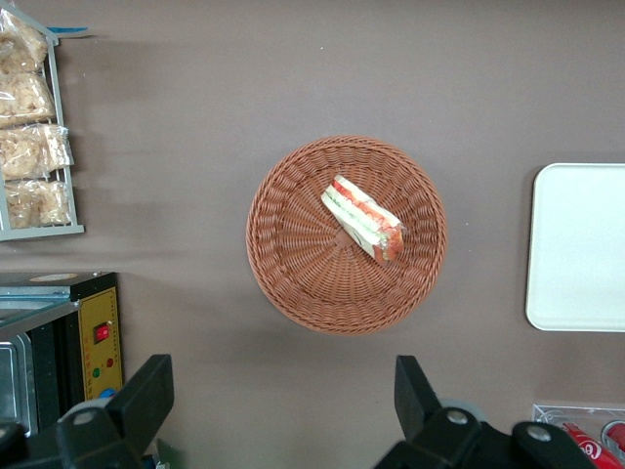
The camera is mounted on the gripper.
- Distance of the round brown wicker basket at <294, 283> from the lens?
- It's 59.9 cm away.
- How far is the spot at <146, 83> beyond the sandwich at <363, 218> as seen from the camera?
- by 9.9 cm
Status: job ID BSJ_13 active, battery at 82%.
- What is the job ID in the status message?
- The job ID is BSJ_13.
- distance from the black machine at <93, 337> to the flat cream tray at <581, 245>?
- Around 75.6 cm.
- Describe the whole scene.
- A round woven basket holding a wrapped sandwich sits on a plain grey surface, with a pale rectangular tray to its right. On the left are a rack of clear-wrapped food packages and a black machine with a yellow control panel. Dark gripper parts show along the bottom edge, and red cans are in the lower right corner.
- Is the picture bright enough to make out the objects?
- Yes, the lighting is even and the objects are easy to make out.
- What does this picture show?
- It shows a grey surface seen from above with a wrapped sandwich in a round wicker basket, a pale tray, packaged food, a black and yellow machine, and parts of a dark gripper.
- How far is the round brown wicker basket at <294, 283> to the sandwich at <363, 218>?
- About 17.0 cm apart.
